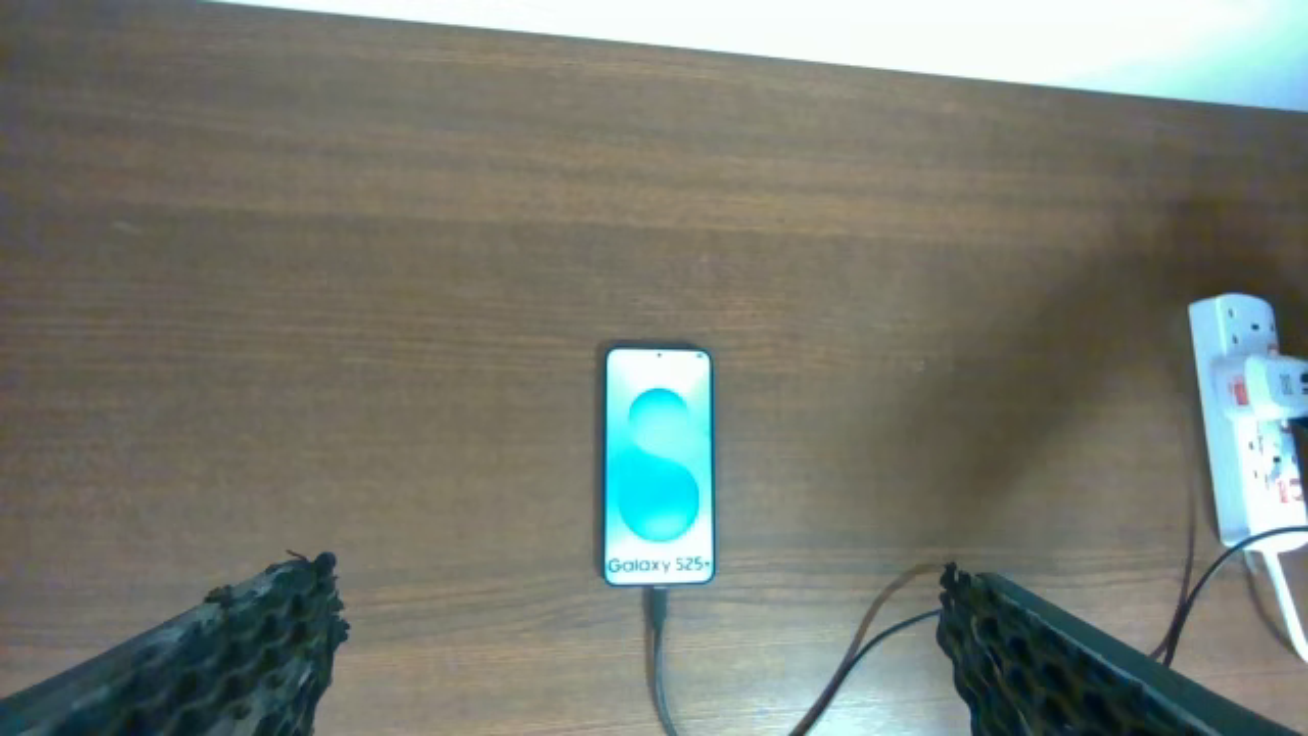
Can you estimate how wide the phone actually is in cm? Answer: 7.5
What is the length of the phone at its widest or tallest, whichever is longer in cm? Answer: 15.8
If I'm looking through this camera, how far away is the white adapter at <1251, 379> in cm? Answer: 50.3
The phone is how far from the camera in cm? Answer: 43.9
